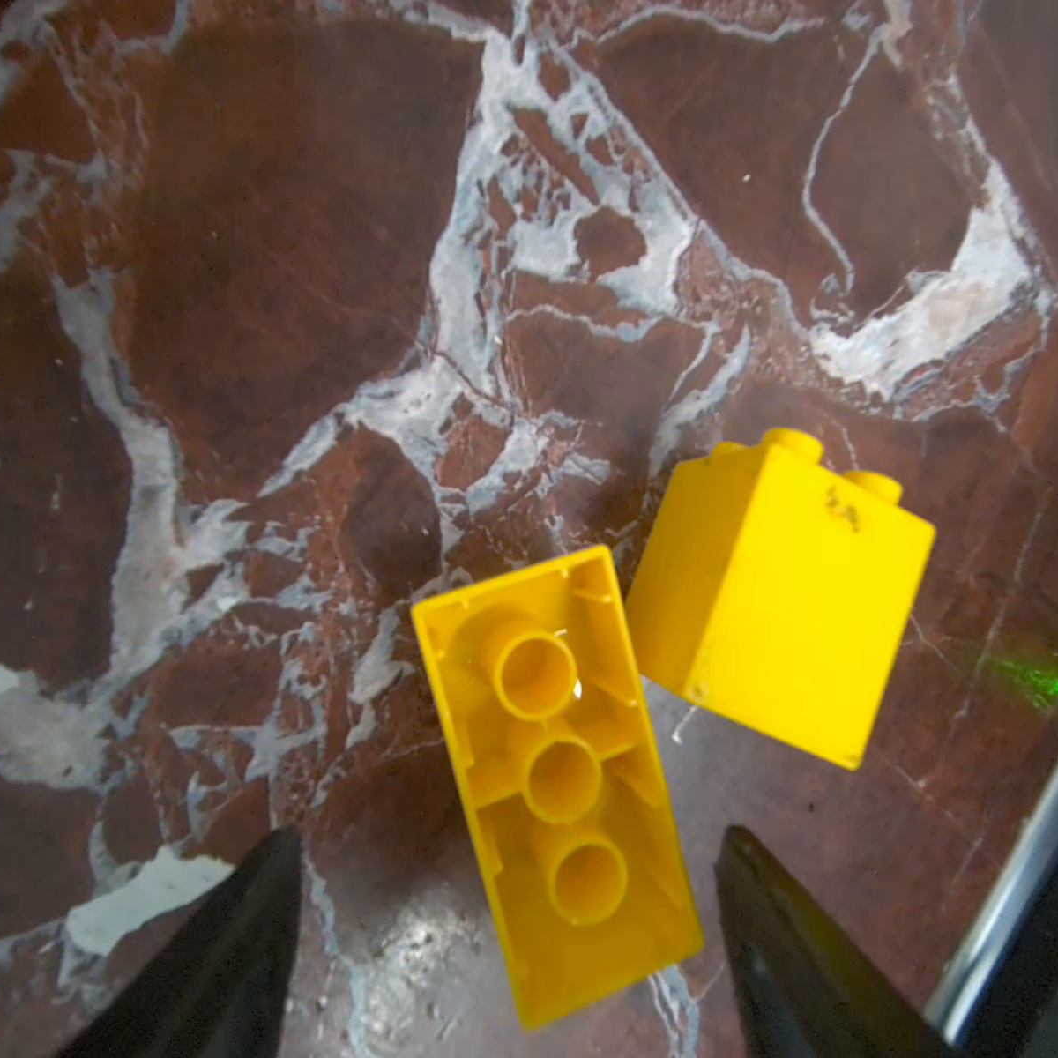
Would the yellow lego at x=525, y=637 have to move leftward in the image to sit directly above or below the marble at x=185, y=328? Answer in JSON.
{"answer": "yes"}
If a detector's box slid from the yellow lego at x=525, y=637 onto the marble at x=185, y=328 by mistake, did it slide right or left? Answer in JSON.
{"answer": "left"}
